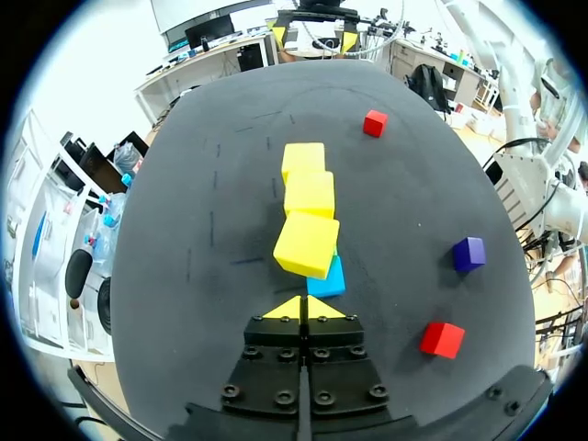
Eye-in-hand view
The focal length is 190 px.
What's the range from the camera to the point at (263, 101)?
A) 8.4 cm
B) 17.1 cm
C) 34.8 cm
C
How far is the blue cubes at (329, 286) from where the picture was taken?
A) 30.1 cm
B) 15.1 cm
B
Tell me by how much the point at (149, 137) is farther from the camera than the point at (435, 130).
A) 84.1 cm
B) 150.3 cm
B
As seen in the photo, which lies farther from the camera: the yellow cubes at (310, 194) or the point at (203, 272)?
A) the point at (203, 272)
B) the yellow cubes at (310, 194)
A
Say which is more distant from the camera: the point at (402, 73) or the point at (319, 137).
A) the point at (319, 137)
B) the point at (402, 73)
B
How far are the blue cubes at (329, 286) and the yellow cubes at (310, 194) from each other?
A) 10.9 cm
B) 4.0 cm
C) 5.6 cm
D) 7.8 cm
D
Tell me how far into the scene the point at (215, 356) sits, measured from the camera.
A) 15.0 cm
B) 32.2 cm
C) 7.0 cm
A
